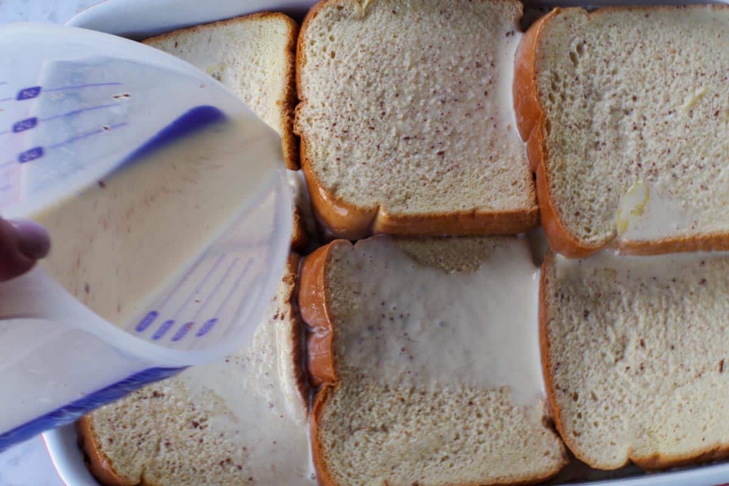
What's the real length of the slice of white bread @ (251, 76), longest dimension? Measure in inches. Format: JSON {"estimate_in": 4.3}
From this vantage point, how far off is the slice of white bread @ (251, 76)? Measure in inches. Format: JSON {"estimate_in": 16.3}
